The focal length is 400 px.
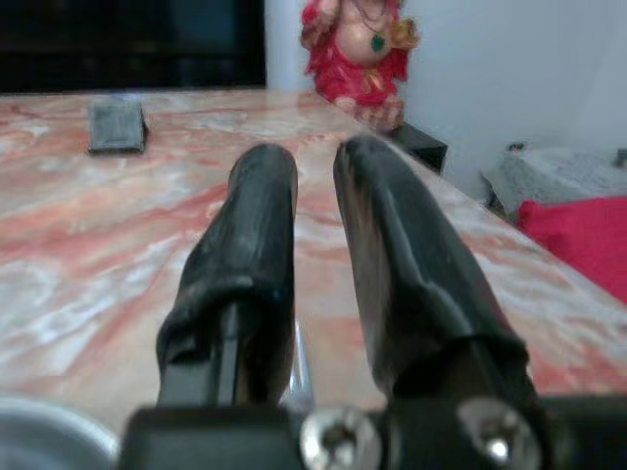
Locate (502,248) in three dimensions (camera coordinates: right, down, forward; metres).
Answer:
(0.149, 0.011, 0.309)

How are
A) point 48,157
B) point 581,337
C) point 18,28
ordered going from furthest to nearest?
point 18,28 → point 48,157 → point 581,337

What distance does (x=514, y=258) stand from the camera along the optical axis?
0.973 ft

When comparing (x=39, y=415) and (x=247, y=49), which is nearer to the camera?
(x=39, y=415)

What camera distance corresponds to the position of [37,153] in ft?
1.374

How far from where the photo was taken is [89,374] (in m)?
0.186

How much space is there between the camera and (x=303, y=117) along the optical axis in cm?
58.4

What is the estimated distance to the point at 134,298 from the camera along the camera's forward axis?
0.764 feet

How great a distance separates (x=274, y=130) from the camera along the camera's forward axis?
20.30 inches

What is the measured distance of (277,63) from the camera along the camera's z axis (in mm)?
992

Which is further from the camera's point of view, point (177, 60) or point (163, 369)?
point (177, 60)

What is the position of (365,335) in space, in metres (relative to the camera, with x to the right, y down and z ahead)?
(0.012, 0.023, 0.089)

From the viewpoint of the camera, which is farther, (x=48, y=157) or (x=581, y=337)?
(x=48, y=157)

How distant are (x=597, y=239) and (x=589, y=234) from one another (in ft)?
0.035

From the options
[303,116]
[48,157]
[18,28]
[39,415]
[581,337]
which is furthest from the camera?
[18,28]

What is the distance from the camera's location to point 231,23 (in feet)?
2.892

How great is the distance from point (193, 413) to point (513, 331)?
0.180 ft

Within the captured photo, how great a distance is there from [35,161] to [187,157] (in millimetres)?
153

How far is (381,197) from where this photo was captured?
0.074 m

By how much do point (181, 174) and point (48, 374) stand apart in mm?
232

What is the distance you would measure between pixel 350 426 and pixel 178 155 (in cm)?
41.5

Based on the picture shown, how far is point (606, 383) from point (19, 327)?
314 mm

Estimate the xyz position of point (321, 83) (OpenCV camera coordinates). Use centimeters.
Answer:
(1.9, -37.4, 96.9)
